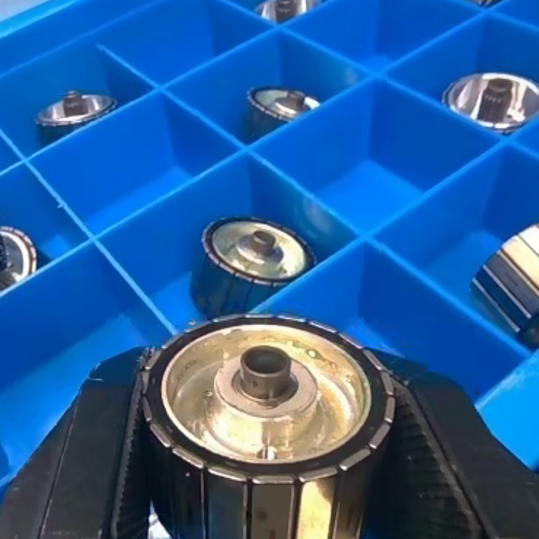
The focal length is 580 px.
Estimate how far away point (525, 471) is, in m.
0.064
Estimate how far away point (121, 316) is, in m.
0.177
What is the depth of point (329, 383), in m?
0.083
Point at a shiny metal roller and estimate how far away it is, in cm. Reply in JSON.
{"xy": [268, 410], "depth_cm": 7.6}
